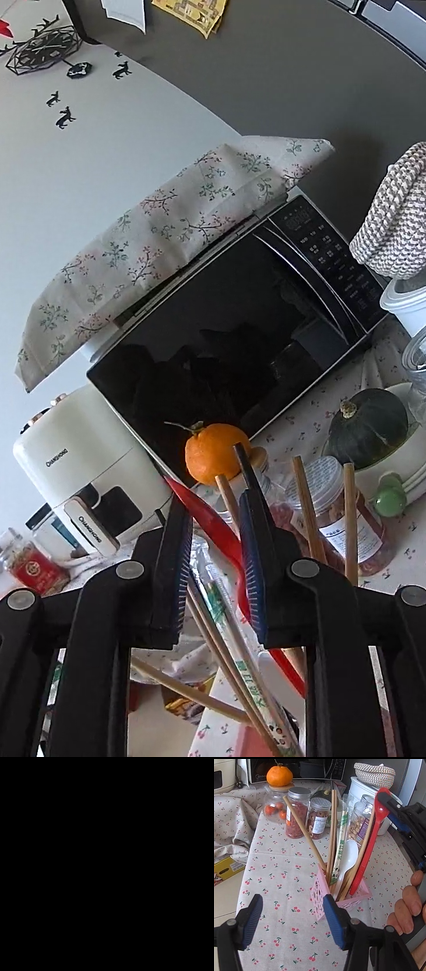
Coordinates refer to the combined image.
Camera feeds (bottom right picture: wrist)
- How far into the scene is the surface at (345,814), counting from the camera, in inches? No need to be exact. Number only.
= 7
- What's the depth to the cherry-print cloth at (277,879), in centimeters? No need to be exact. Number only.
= 28
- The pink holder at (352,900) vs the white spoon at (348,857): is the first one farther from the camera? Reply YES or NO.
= NO
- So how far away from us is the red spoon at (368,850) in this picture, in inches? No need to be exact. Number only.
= 8
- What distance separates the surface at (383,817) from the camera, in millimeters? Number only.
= 161
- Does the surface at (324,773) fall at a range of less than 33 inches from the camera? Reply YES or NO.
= YES
